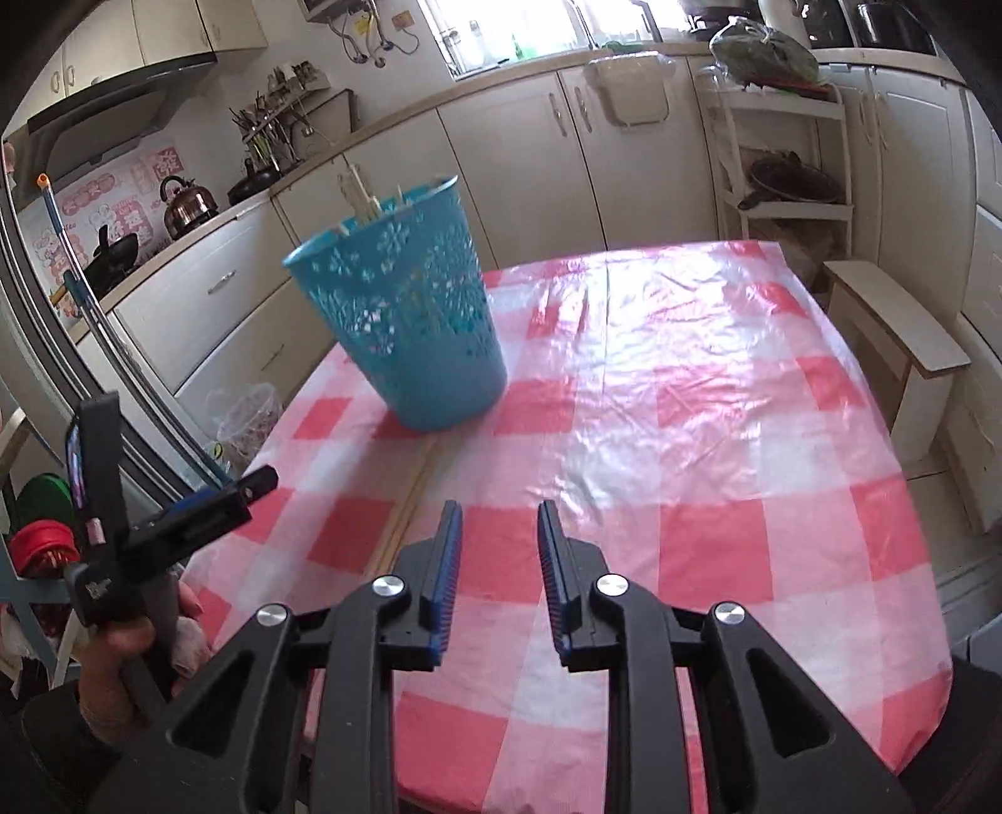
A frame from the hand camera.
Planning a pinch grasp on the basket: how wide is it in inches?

4.0

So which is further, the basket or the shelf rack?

shelf rack

